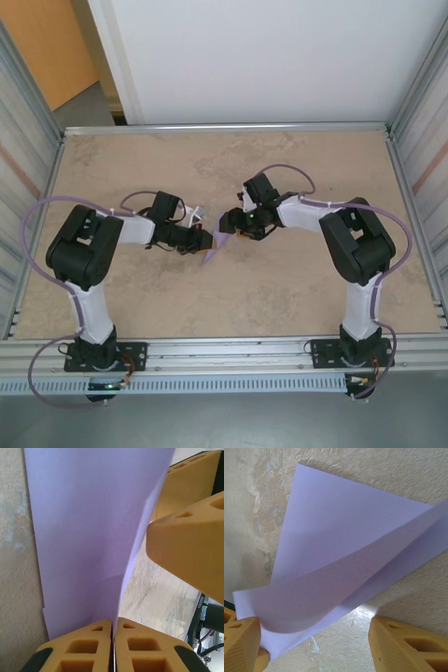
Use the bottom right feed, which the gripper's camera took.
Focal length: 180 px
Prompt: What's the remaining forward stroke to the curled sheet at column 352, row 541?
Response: 1.2 cm

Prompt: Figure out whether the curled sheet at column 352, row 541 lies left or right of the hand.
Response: Right

